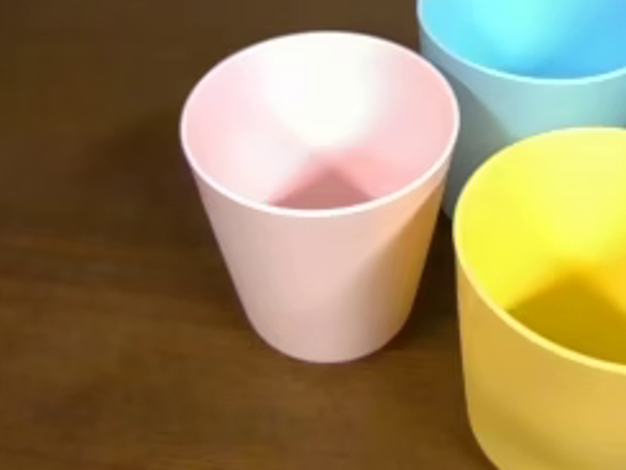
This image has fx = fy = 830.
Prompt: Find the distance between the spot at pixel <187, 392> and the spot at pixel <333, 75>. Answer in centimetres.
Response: Around 11.0 cm.

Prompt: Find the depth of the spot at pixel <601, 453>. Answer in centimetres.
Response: Depth: 20.2 cm.

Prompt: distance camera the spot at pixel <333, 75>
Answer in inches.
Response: Its depth is about 10.0 in.

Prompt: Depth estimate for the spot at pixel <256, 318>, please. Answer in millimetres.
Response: Roughly 267 mm.

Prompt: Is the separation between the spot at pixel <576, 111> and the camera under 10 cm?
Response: no

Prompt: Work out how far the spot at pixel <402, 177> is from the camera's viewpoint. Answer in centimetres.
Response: Depth: 26.3 cm.

